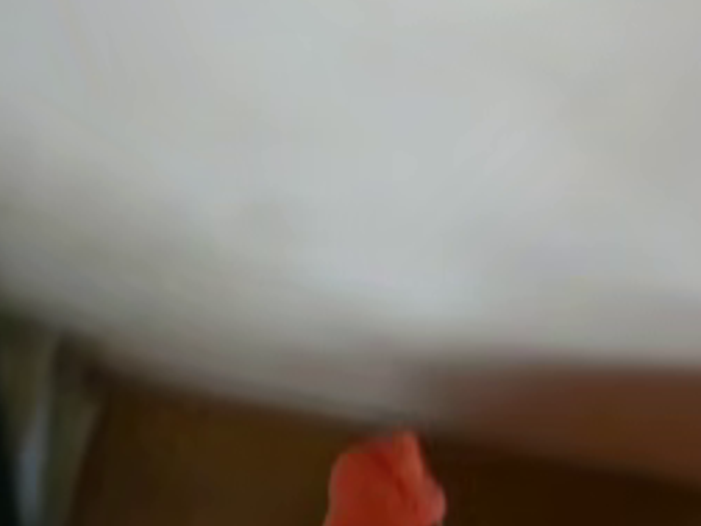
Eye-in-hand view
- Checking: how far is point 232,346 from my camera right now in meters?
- 0.478 meters
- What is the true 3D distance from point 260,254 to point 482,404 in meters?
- 0.179 meters
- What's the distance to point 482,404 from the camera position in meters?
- 0.514 meters
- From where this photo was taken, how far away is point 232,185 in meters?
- 0.366 meters
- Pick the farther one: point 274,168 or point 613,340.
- Point 613,340
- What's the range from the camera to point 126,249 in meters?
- 0.409 meters
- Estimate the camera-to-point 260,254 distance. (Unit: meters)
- 0.407 meters
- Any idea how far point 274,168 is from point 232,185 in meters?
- 0.021 meters
